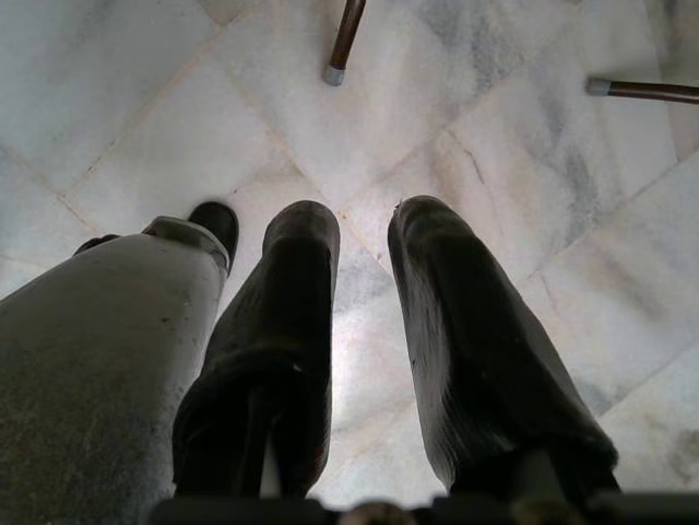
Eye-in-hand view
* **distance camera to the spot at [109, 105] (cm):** 56.9
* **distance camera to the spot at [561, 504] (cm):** 6.1
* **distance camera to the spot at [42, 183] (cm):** 56.8
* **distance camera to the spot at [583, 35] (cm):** 69.2
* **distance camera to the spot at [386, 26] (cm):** 62.4
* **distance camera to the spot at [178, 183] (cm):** 59.4
